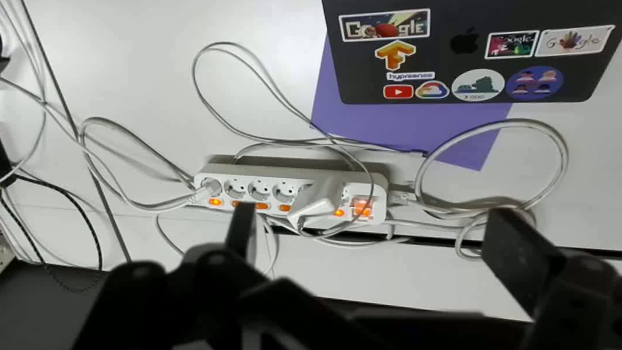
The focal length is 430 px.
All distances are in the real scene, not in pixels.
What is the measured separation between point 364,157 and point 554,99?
25.9 centimetres

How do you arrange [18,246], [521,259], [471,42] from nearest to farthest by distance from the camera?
1. [521,259]
2. [471,42]
3. [18,246]

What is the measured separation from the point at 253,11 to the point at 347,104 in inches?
7.23

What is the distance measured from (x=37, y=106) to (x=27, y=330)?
491 millimetres

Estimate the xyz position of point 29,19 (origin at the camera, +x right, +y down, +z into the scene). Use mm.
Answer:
(-448, -248, 660)

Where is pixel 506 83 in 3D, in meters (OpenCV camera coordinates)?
(0.234, -0.110, 0.523)

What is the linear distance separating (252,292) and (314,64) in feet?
1.772

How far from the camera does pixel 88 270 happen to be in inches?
38.79

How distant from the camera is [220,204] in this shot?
2.361 ft

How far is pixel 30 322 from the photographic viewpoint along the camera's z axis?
0.904m

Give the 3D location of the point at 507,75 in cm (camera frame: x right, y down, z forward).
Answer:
(23.1, -11.8, 51.2)

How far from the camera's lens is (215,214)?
798mm

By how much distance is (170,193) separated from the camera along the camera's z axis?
0.796 meters

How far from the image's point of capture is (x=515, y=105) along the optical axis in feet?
1.866

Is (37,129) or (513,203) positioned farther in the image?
(37,129)

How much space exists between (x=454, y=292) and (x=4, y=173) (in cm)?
91.0

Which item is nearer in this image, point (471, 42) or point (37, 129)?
point (471, 42)

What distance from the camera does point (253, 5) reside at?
576 mm

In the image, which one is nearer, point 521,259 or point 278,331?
point 278,331

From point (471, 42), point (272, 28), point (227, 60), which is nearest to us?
point (471, 42)

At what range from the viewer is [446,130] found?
0.605 m

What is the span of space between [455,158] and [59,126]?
0.689 metres

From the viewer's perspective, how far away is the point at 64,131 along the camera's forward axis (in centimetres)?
76.7
